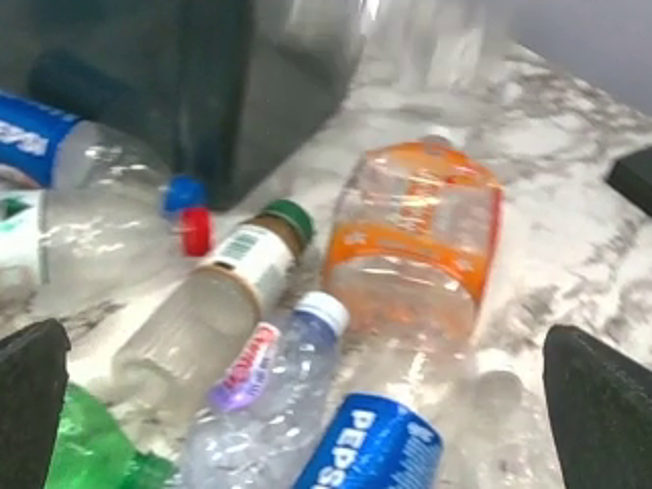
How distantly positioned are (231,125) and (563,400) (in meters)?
0.413

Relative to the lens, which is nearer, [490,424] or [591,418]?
[591,418]

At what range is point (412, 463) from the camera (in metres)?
0.407

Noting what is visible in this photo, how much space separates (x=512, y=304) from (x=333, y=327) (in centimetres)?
15.5

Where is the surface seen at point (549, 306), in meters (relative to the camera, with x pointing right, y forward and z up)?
(0.160, 0.569, -0.045)

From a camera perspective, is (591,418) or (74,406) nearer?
(591,418)

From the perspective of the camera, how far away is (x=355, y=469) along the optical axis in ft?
1.288

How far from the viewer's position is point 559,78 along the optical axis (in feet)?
2.712

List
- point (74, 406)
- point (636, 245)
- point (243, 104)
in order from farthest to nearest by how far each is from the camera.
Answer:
point (636, 245) → point (243, 104) → point (74, 406)

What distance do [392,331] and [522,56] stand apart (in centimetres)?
48.9

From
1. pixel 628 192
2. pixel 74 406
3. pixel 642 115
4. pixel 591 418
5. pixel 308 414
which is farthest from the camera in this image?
pixel 642 115

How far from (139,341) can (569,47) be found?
62.3 centimetres

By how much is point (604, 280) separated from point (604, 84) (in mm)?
331

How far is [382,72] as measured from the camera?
30.68 inches

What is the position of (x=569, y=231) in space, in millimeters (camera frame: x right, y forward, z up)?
(195, 636, 11)

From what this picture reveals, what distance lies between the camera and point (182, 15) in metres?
0.472

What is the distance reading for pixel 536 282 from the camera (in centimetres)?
58.6

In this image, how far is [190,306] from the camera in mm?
455

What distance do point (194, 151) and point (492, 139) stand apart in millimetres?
299

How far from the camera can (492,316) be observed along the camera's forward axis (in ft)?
1.812

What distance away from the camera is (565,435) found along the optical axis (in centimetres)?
13.5

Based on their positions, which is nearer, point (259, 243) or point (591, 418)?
point (591, 418)

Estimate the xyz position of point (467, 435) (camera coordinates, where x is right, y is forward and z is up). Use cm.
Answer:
(8.4, 47.4, -11.3)
